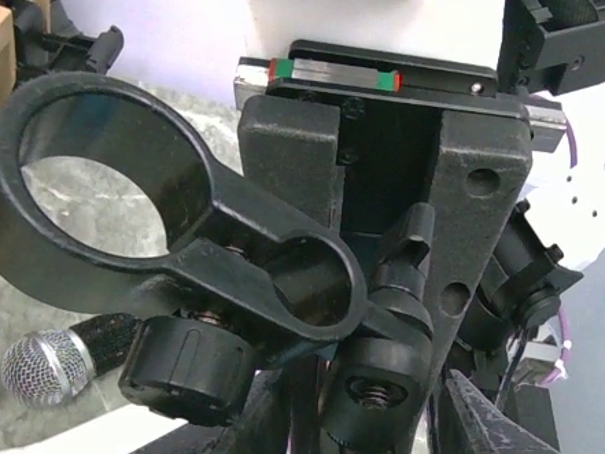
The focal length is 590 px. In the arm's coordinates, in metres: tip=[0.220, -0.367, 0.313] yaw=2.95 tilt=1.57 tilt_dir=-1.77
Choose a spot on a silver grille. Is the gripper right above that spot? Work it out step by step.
Silver grille: pixel (50, 365)
Spot straight below the gripper: (365, 379)
Error right in the image ≈ -0.134 m
Error up in the image ≈ 0.122 m
Image right, in the arm's axes = (cos(yaw), sin(yaw)) = (cos(2.95), sin(2.95)) = (-0.982, 0.190)
Image up, in the arm's axes = (-sin(yaw), cos(yaw)) = (-0.190, -0.982)
Move = error right * image right + error up * image up = -0.134 * (-0.982, 0.190) + 0.122 * (-0.190, -0.982) = (0.108, -0.145) m
New position = tip + move = (0.220, -0.367) + (0.108, -0.145) = (0.328, -0.512) m
Distance to move = sqrt(0.108^2 + (-0.145)^2) = 0.181 m
Lined up (within 0.02 m)? 0.181 >= 0.02, so no
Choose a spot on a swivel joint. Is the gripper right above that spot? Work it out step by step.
Swivel joint: pixel (369, 390)
Spot straight below the gripper: (365, 379)
Error right in the image ≈ -0.008 m
Error up in the image ≈ -0.021 m
Image right, in the arm's axes = (cos(yaw), sin(yaw)) = (cos(2.95), sin(2.95)) = (-0.982, 0.190)
Image up, in the arm's axes = (-sin(yaw), cos(yaw)) = (-0.190, -0.982)
Move = error right * image right + error up * image up = -0.008 * (-0.982, 0.190) + (-0.021) * (-0.190, -0.982) = (0.012, 0.019) m
New position = tip + move = (0.220, -0.367) + (0.012, 0.019) = (0.232, -0.348) m
Distance to move = sqrt(0.012^2 + 0.019^2) = 0.022 m
Lined up (within 0.02 m)? 0.022 >= 0.02, so no
